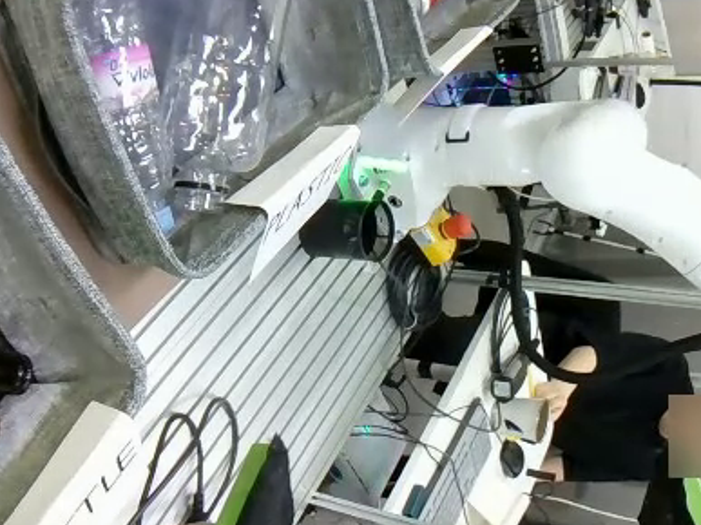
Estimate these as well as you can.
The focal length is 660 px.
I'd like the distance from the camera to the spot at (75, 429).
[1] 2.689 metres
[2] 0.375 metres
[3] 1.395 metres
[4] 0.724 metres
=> 2
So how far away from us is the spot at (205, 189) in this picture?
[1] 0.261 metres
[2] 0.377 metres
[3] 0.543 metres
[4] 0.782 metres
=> 3
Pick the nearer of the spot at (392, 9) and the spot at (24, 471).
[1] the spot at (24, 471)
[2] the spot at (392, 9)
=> 1
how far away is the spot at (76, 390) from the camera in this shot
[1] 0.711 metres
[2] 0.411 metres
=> 2
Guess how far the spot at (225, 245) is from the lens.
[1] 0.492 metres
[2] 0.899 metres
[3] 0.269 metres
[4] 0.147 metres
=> 1
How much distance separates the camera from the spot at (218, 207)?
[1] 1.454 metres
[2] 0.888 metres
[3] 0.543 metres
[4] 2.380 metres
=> 3
